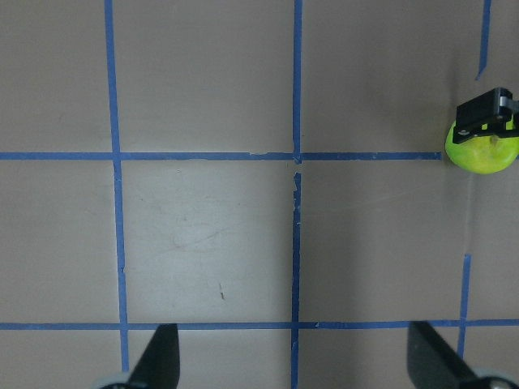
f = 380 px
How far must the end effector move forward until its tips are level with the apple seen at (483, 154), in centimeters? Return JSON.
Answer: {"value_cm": 29.2}
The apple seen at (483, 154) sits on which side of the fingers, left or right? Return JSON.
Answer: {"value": "right"}
